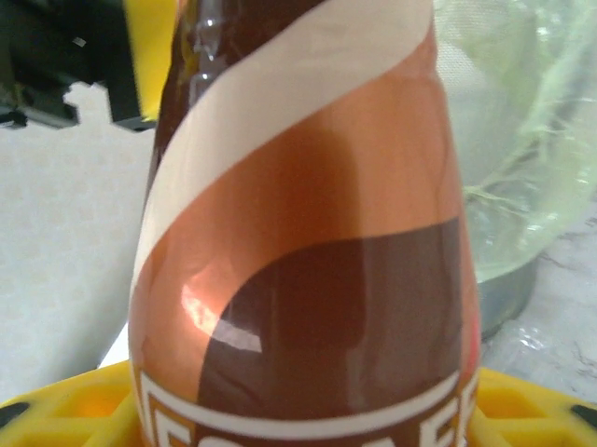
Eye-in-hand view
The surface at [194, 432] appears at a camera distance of 5.5 cm.
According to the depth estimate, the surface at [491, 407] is 7.2 cm from the camera.
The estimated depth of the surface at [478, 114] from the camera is 35.7 cm.
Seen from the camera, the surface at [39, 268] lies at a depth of 63.5 cm.
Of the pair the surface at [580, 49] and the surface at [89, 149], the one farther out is the surface at [89, 149].
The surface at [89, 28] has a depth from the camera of 15.9 cm.
